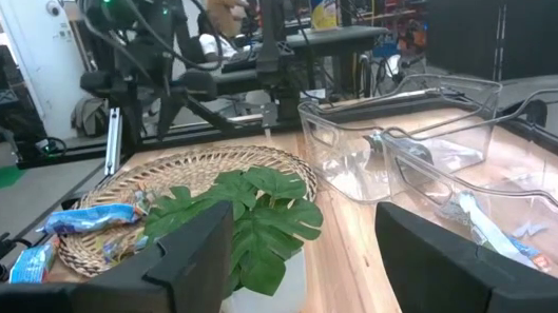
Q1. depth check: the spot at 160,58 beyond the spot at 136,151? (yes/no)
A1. no

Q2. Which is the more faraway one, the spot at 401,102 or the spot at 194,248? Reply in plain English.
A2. The spot at 401,102 lies farther out.

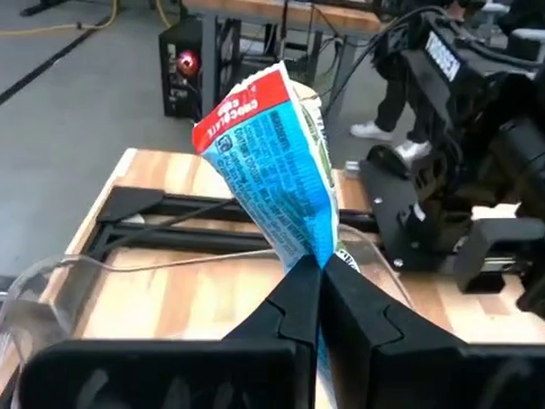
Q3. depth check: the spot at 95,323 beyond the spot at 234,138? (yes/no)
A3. yes

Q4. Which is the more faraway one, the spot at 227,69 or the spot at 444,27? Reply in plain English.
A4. The spot at 227,69 lies farther out.

